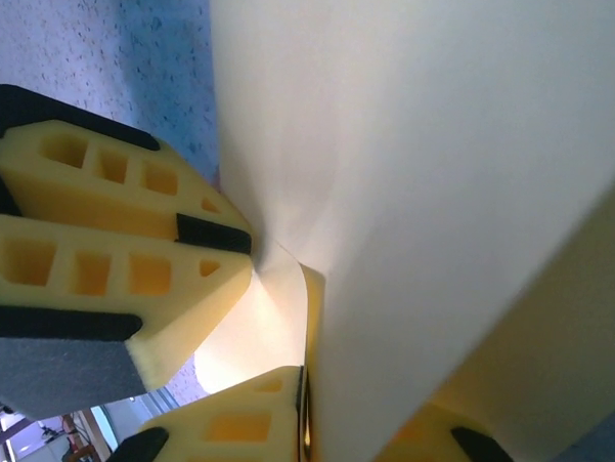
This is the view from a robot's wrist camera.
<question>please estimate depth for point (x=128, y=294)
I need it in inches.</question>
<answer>Approximately 3.2in.</answer>
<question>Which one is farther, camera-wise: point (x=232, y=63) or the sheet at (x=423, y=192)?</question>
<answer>My answer is point (x=232, y=63).</answer>
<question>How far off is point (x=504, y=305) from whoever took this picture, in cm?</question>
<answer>5.8cm from the camera.</answer>
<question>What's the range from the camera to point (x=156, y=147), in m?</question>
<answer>I'd say 0.111m.</answer>
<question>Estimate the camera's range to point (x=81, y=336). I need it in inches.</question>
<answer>Estimated at 2.9in.</answer>
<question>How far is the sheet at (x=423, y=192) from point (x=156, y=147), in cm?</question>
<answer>That's roughly 7.8cm.</answer>
